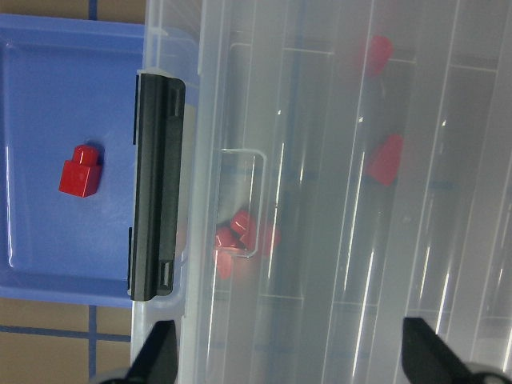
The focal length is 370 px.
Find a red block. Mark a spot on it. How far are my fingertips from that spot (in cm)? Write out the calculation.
Where the fingertips would meet: at (286, 326), depth ≈ 16.0 cm
Red block: at (81, 171), depth ≈ 42.9 cm
Ahead = object depth - fingertip depth = 42.9 - 16.0 = 26.9 cm
Right of the fingertips ≈ -21.7 cm
Down from the fingertips ≈ -8.3 cm
Total distance = √(ahead² + right² + down²) = √(26.9² + (-21.7)² + (-8.3)²) = 35.5 cm
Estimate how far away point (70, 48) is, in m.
0.43
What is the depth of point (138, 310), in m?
0.30
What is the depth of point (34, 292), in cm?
46.3
